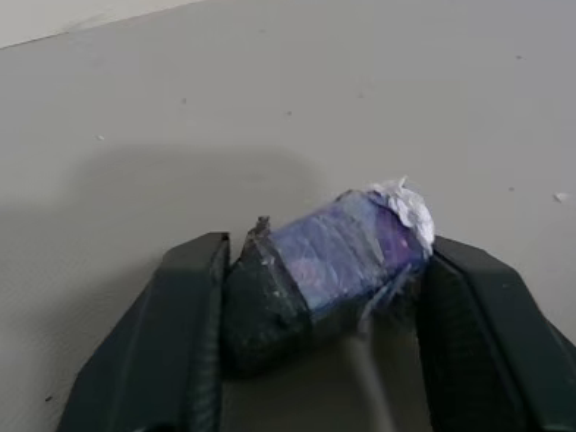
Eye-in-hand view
the depth at the small grey-purple cap at pixel <331, 259>? Measure in centimetres. Just the number.
Answer: 9.3
Would you say the point at <138, 27> or the point at <210, 129> is farther from the camera?
Answer: point at <138, 27>
I want to know how far the point at <541, 204> is from the small grey-purple cap at pixel <331, 259>. Measure in centimetres. Just the number.
Answer: 4.6
Find the distance between the point at <266, 179> and the camera. Measure in centimetres. Just the number.
Answer: 11.4
Checking: how far is the point at <396, 319> from my camera right now? Measure in centimetres. Just the number.
Answer: 9.3
Say the depth of the point at <541, 204>. Measure in centimetres. Just the number.
Answer: 11.1
Distance of the point at <283, 363> from the lens? Measure in centimetres. Just the number.
Answer: 9.0
